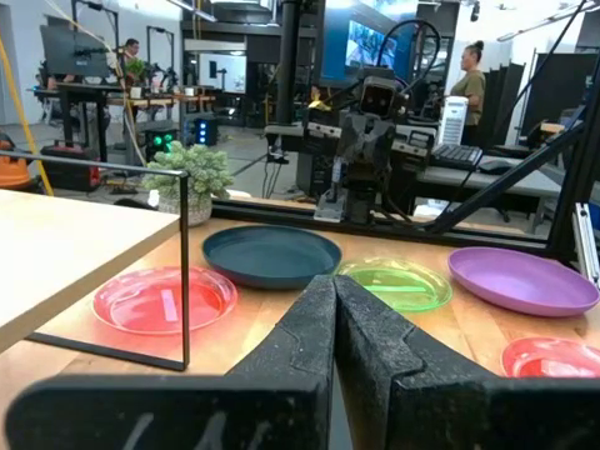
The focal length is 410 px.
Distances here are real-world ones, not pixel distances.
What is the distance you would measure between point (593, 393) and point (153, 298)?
0.49m

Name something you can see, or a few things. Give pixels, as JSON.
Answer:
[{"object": "person", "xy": [471, 83]}]

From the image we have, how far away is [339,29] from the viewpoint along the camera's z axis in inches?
39.45

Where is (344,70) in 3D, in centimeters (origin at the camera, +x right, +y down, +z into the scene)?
(11.3, -39.5, 104.0)

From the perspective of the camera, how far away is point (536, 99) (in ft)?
14.03

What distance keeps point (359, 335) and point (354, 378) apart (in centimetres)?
1.2

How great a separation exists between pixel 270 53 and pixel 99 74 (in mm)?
1781

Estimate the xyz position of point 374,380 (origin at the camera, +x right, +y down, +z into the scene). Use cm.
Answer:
(1.3, 2.6, 6.8)

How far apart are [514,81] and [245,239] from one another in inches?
183.93

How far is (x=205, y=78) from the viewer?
4.50m

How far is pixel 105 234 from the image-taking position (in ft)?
0.89

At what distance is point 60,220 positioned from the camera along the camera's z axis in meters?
0.28

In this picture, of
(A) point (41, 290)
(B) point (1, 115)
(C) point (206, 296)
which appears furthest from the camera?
(B) point (1, 115)

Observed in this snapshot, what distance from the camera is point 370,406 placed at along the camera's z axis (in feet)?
0.23

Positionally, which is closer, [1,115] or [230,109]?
[230,109]

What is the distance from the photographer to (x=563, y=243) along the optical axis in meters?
0.72

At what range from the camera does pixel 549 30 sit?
4.32 metres

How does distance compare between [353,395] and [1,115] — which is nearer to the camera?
[353,395]
